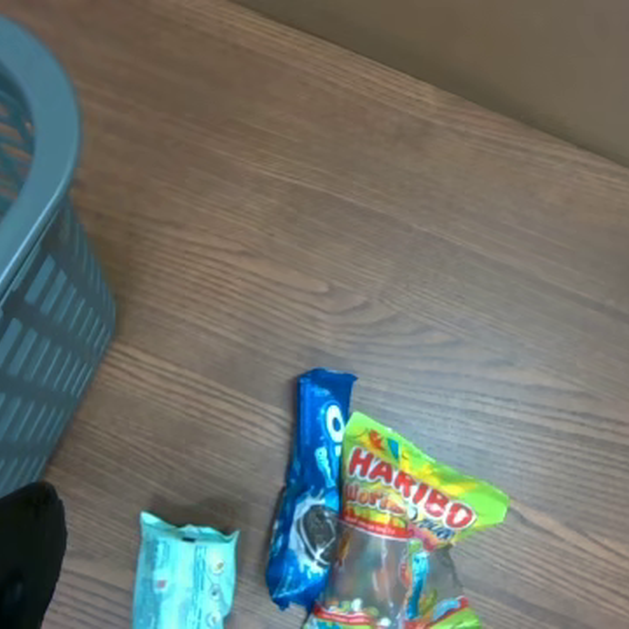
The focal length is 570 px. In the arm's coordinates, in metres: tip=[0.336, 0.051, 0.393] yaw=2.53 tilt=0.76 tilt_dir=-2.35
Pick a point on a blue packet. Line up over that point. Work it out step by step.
Blue packet: at (304, 532)
Spot straight below the gripper: (279, 492)
Error right in the picture ≈ 0.019 m
Error up in the picture ≈ -0.029 m
Picture right, in the arm's axes = (cos(yaw), sin(yaw)) = (cos(2.53), sin(2.53)) = (-0.819, 0.574)
Picture up, in the arm's axes = (-sin(yaw), cos(yaw)) = (-0.574, -0.819)
Move = error right * picture right + error up * picture up = 0.019 * (-0.819, 0.574) + (-0.029) * (-0.574, -0.819) = (0.001, 0.035) m
New position = tip + move = (0.336, 0.051) + (0.001, 0.035) = (0.337, 0.086) m
Distance to move = sqrt(0.001^2 + 0.035^2) = 0.035 m
Lined up before moving (within 0.02 m)? 0.035 >= 0.02, so no
